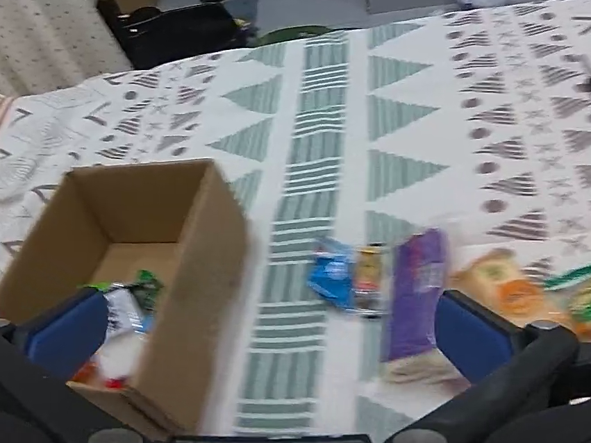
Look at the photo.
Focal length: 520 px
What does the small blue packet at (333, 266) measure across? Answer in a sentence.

Width-wise, the small blue packet at (333, 266) comes in at 0.033 m.

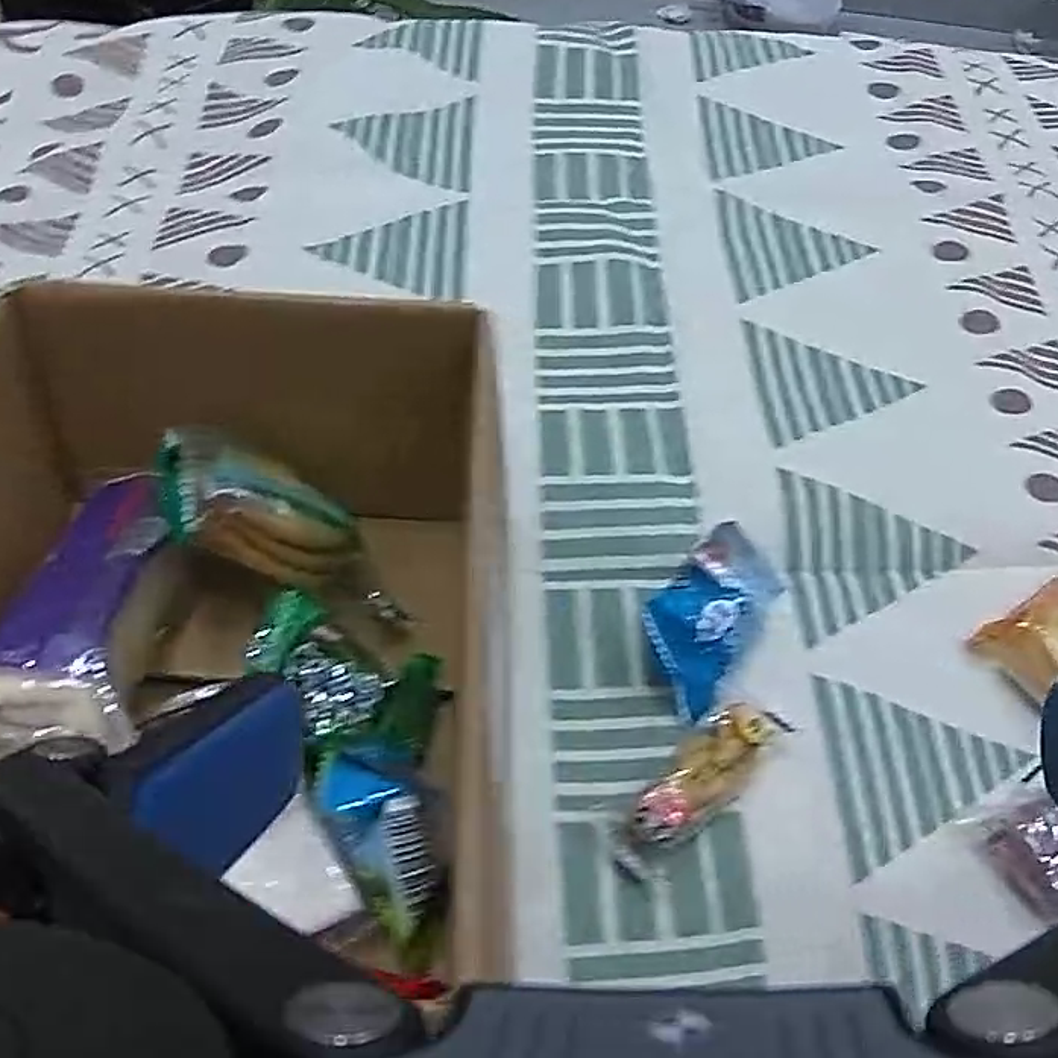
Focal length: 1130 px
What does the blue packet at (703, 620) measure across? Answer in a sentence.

Width-wise, the blue packet at (703, 620) comes in at 0.034 m.

